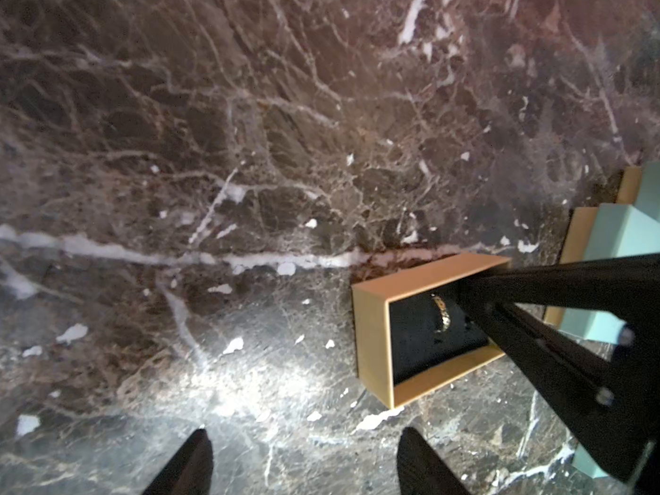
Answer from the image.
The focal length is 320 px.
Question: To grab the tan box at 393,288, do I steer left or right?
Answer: right

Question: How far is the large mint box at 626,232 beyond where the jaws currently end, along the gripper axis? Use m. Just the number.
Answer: 0.116

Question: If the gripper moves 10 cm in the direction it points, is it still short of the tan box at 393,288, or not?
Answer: No

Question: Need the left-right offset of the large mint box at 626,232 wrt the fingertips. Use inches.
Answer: right: 7.7

